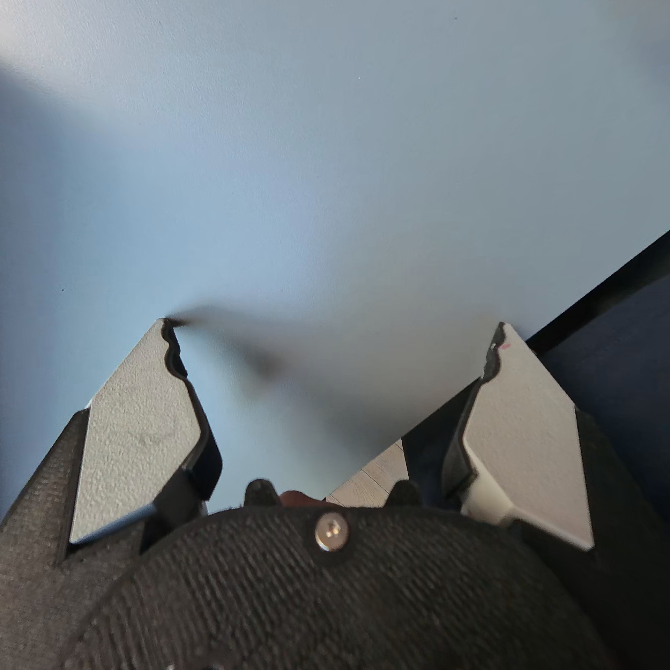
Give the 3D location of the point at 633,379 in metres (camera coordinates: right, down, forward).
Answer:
(0.118, 0.018, 0.111)

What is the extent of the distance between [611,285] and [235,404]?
0.196m

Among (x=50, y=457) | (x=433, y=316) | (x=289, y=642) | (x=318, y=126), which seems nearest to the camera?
(x=289, y=642)

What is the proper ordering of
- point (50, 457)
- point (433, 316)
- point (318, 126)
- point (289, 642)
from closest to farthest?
1. point (289, 642)
2. point (50, 457)
3. point (318, 126)
4. point (433, 316)

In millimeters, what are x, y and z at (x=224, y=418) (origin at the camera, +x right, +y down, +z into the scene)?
(-60, 46, 153)

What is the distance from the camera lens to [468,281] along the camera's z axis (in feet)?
0.438

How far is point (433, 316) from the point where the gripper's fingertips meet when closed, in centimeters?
5.1

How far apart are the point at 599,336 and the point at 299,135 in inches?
6.25

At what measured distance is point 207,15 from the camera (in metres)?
0.107

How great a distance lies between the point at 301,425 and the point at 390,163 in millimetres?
134

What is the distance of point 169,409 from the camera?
0.256ft

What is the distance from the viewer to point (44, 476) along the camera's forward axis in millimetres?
62

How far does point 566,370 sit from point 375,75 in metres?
0.152

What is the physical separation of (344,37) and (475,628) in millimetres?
172

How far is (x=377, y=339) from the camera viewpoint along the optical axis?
141 millimetres

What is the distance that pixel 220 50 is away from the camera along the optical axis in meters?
0.110

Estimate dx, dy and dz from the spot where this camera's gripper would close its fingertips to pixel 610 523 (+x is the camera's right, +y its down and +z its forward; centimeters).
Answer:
(5.4, 5.2, -9.8)

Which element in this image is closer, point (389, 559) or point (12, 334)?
point (389, 559)

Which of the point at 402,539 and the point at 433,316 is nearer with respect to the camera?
the point at 402,539

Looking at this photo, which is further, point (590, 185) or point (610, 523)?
point (590, 185)

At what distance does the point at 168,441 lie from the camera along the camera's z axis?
69 millimetres

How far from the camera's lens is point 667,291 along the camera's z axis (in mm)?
112

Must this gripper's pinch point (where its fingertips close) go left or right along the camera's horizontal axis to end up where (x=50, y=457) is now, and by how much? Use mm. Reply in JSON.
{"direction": "left", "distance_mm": 67}

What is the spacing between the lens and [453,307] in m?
0.137

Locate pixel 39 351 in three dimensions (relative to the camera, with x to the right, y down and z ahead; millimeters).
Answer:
(-149, 8, 142)

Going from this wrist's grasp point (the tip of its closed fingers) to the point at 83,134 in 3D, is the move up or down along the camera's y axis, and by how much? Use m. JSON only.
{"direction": "up", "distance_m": 0.068}

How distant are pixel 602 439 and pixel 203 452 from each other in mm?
98
